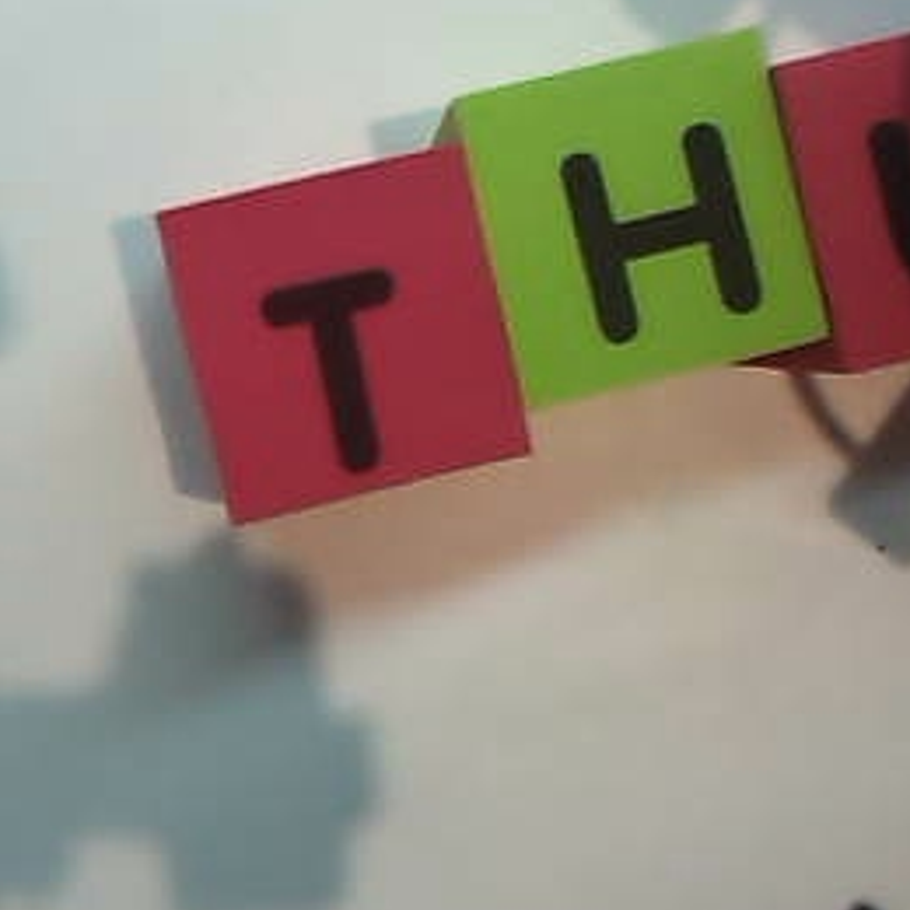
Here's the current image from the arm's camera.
Keeping the red block at (334, 295) visible while masking the lime-green block at (582, 155), from which side of the image should a card slide in: left or right?
a. left
b. right
b
Suppose a tracker confused the two and placed the lime-green block at (582, 155) at the red block at (334, 295)'s location. In the image, is its error toward the left or right?
a. left
b. right
a
Sliding a ruler held flat across the picture from its bottom edge upward, which of the lime-green block at (582, 155) or the red block at (334, 295) does the ruler reach first?
a. the lime-green block
b. the red block
b
